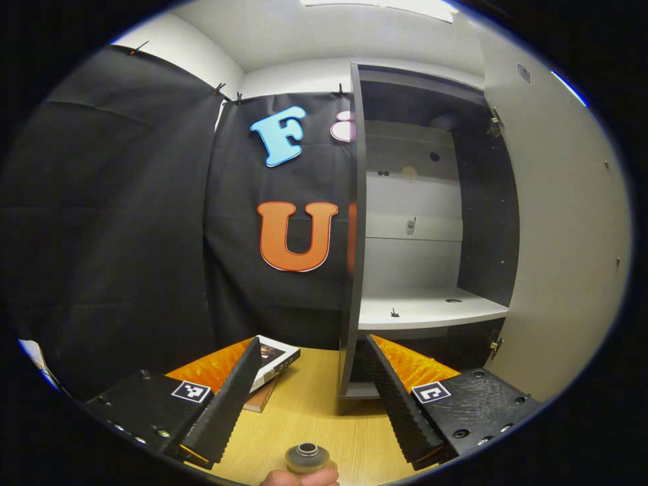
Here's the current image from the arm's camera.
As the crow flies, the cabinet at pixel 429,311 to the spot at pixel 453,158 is 54.3 cm.
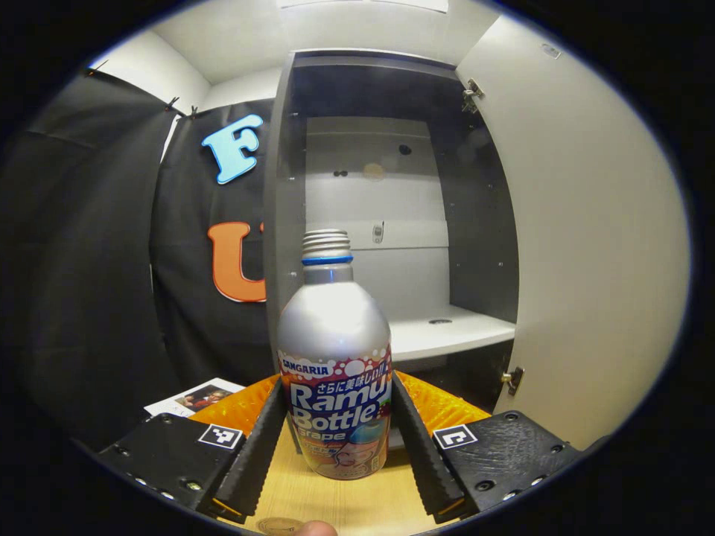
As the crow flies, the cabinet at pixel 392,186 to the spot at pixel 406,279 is 24.8 cm.
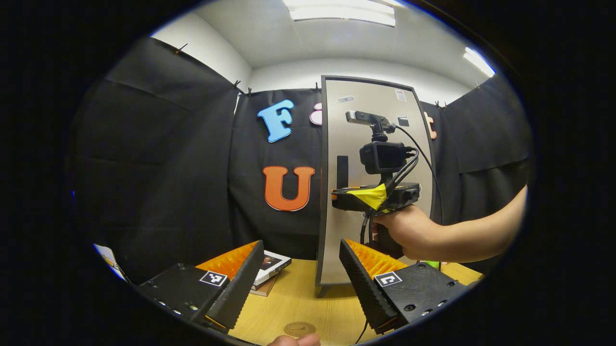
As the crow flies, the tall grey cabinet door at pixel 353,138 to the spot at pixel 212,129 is 76.1 cm.
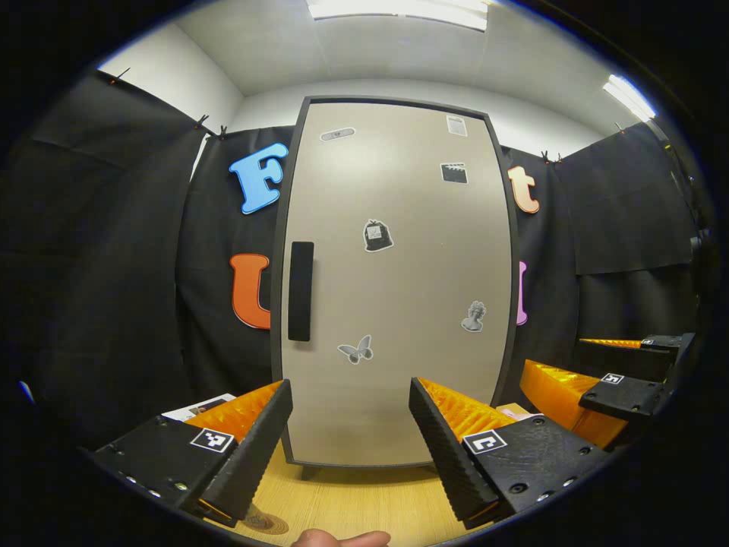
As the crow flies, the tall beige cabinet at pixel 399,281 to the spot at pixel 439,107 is 39.4 cm.
